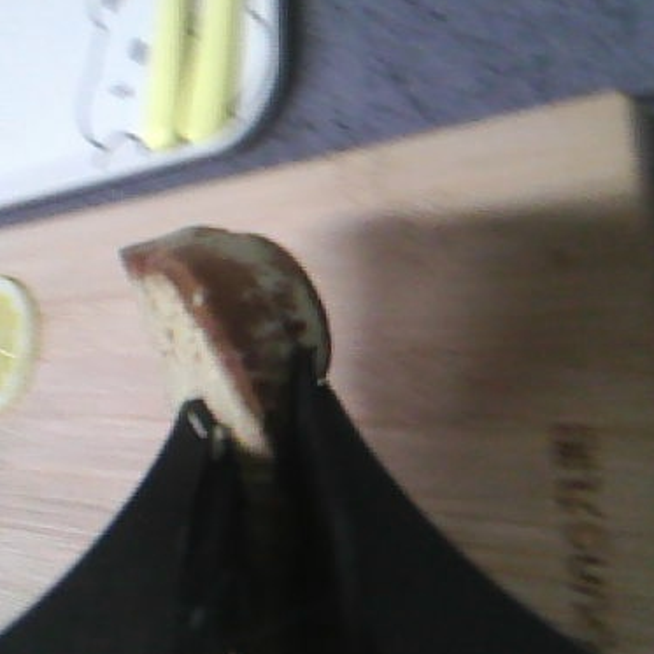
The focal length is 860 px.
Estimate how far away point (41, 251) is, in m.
0.381
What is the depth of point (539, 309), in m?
0.230
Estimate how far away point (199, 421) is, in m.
0.104
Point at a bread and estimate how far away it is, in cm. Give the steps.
Pixel: (228, 302)
Endpoints: (166, 362), (322, 304)
Apparent size = sqrt((322 - 166)^2 + (362 - 304)^2) = 166 px
True size ≈ 2.3 cm
Distance from the camera = focal length * true size / apparent size = 860 * 2.3 / 166 = 11.9 cm
